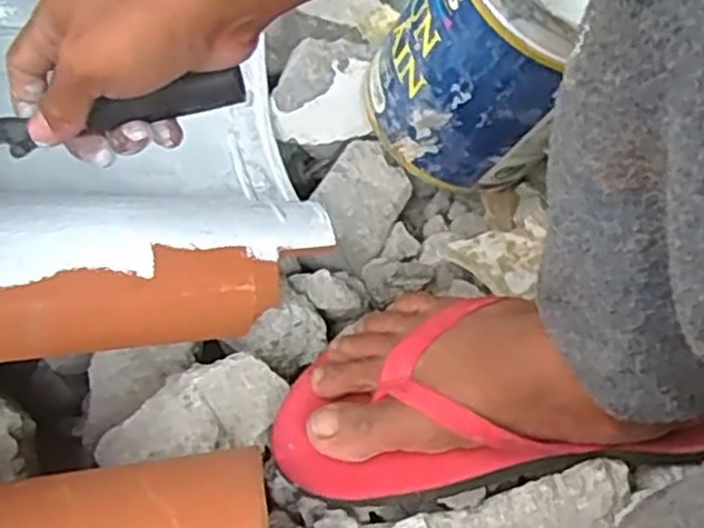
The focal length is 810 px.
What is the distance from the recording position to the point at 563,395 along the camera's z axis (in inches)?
18.03

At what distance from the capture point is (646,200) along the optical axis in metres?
0.33

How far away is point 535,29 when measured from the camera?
1.699 ft

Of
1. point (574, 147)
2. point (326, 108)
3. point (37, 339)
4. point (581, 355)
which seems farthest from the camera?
point (326, 108)

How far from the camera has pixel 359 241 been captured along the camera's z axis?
64.4 centimetres

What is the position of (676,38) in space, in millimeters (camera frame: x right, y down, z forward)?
(97, -68, 255)

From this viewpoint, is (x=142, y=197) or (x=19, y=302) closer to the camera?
(x=19, y=302)

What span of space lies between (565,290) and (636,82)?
0.14m

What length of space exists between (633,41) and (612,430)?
0.26 m

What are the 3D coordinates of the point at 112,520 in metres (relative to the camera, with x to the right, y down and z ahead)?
(-0.113, 0.122, 0.375)

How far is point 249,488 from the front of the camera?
15.48 inches

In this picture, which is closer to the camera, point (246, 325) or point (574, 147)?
point (574, 147)

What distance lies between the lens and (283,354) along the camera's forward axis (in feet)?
1.87

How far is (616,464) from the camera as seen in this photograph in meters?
0.48

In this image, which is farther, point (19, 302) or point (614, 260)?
point (19, 302)

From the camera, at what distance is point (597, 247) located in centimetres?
35.8

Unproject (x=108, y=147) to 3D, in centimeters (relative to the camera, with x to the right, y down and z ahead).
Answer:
(-12.8, -6.1, 41.3)

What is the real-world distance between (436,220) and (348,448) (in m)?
0.29

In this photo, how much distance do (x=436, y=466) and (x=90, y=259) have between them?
243 millimetres

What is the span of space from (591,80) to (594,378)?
194 mm

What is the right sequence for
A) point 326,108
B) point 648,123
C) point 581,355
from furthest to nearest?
point 326,108 > point 581,355 > point 648,123

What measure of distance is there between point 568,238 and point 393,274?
9.84 inches

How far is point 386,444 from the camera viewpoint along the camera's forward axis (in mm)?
460
